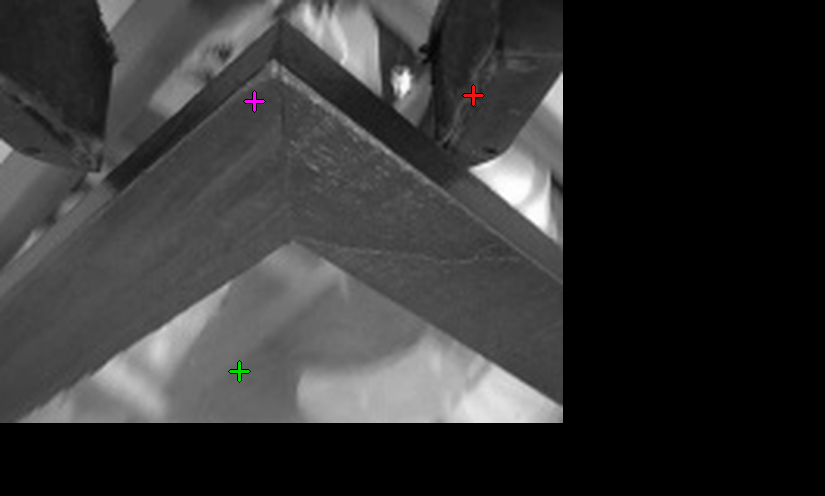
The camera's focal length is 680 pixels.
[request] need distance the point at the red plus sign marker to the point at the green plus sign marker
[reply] 5.0 in.
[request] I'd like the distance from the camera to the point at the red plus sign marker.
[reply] 3.0 in.
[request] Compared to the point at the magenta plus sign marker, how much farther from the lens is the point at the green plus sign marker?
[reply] 4.3 in.
